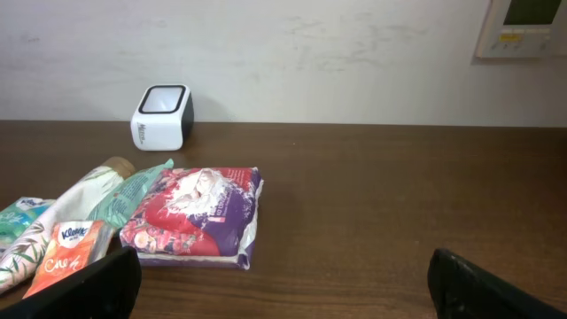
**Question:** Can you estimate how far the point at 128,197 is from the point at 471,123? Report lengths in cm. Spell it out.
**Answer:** Sixty-seven centimetres.

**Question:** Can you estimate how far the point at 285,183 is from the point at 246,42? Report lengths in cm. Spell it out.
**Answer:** Thirty centimetres.

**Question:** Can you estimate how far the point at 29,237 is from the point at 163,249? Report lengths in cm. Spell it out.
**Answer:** Thirteen centimetres.

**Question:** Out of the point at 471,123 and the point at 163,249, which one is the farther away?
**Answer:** The point at 471,123.

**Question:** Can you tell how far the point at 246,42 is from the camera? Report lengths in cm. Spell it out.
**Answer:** Fifty-six centimetres.

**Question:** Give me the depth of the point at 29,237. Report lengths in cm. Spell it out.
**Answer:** Twenty-seven centimetres.

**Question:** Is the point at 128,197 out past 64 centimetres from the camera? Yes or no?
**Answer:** No.

